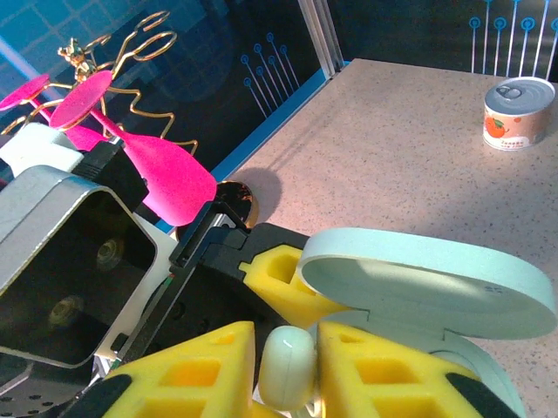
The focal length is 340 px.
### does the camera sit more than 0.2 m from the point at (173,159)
yes

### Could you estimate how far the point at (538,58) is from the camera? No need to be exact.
50 cm

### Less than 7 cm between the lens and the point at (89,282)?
no

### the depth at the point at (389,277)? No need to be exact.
9 cm

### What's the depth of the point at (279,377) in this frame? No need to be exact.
8 cm

